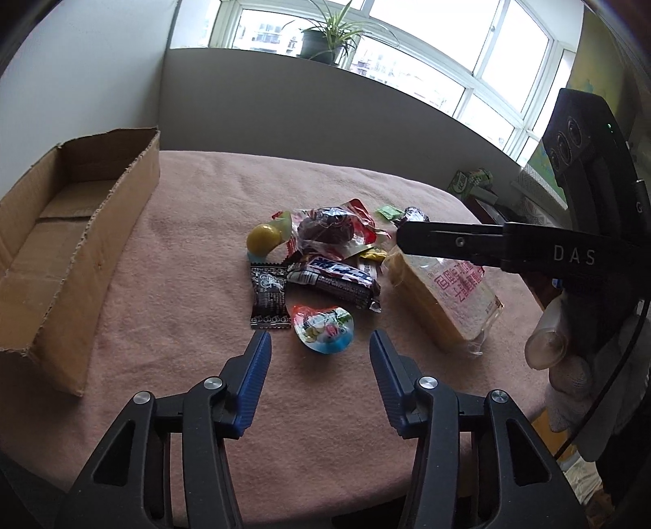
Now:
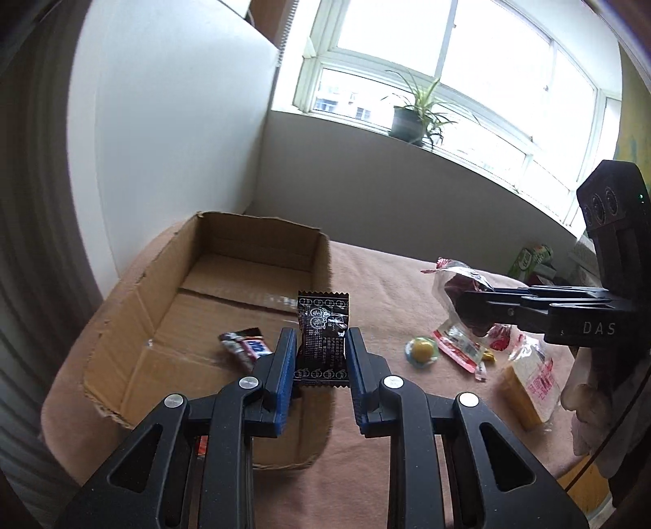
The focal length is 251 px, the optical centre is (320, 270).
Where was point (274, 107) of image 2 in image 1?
[174, 45]
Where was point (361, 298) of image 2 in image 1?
[205, 194]
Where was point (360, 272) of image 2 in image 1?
[217, 172]
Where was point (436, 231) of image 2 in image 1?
[352, 151]
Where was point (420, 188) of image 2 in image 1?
[330, 105]
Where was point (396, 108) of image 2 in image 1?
[304, 31]
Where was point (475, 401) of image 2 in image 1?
on the gripper
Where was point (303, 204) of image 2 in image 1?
[204, 136]
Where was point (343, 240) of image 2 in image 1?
hidden
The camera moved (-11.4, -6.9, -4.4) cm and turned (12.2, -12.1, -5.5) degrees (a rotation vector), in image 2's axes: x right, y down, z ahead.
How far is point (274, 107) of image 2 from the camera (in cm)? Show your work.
Match in image 1: (174, 45)
Lens distortion: too large to triangulate
Depth ≈ 62.7 cm
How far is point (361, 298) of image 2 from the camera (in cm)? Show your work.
Match in image 1: (205, 194)
Lens distortion: too large to triangulate
Depth ≈ 31.4 cm
